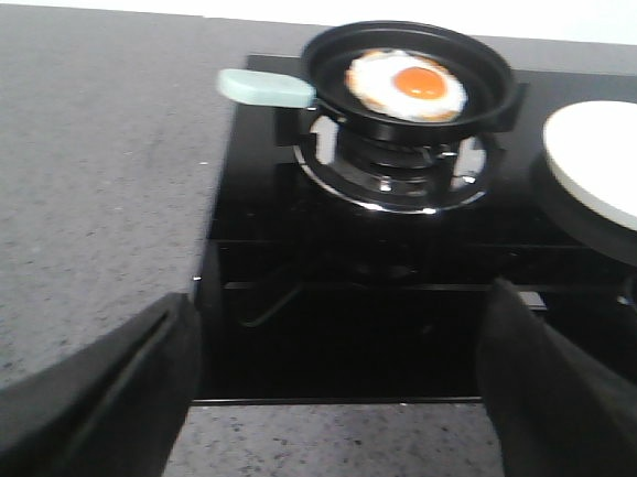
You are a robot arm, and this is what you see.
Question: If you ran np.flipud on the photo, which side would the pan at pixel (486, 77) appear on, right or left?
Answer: Right.

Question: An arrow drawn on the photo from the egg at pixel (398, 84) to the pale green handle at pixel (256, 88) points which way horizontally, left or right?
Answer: Left.

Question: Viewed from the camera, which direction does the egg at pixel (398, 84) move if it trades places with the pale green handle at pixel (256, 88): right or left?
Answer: Left.

